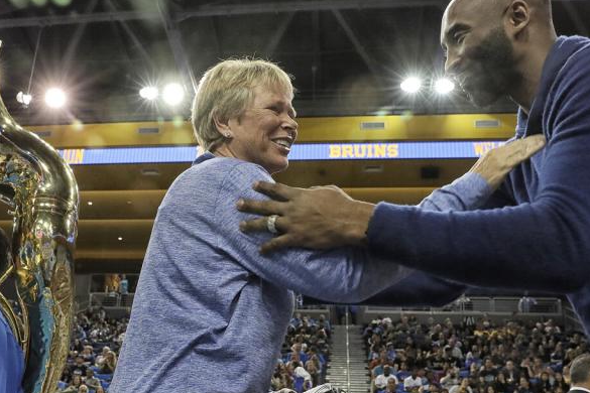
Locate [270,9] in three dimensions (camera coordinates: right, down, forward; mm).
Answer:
(-410, -3114, 10958)

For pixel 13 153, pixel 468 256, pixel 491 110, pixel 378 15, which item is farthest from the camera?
pixel 491 110

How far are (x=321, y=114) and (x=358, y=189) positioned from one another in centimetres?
344

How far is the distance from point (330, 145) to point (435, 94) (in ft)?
8.43

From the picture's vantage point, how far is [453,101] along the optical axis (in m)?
14.2

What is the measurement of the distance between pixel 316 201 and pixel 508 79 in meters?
0.54

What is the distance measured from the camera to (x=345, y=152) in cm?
1372

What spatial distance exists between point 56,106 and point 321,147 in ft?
17.8

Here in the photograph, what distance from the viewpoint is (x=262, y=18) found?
12131mm

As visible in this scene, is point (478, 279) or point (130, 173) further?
point (130, 173)

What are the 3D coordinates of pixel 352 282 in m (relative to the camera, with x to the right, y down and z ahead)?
(0.09, 0.13, 1.01)

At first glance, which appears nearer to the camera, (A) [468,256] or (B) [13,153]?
(A) [468,256]

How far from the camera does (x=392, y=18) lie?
1208 centimetres

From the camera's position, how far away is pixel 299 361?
13.5 m

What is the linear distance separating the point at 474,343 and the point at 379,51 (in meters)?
8.15

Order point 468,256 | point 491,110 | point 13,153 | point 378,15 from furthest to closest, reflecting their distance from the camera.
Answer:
1. point 491,110
2. point 378,15
3. point 13,153
4. point 468,256

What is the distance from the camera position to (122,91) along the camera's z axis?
1459 cm

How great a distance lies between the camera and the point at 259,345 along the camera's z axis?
1059 millimetres

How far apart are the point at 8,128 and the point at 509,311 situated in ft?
68.0

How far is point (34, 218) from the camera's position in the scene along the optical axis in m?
1.50

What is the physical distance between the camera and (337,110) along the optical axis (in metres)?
14.3

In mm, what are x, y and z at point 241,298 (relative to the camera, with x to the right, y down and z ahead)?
(-89, 170, 1072)
